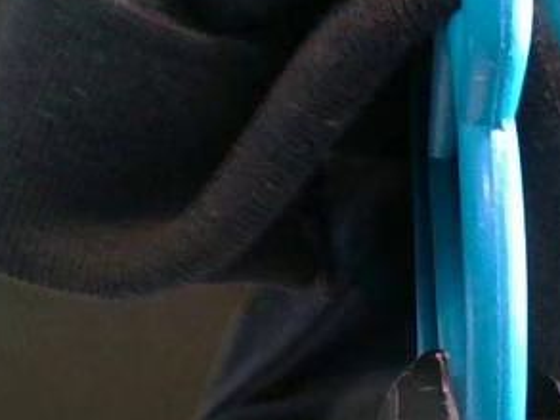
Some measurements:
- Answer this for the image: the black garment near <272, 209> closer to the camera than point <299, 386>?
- Yes
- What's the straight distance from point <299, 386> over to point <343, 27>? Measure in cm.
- 8.5 cm
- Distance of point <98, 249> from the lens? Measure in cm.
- 10.9 cm
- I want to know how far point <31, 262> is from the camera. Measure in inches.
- 4.3 in
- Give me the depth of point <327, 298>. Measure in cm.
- 14.8 cm
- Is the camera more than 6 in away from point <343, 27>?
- No
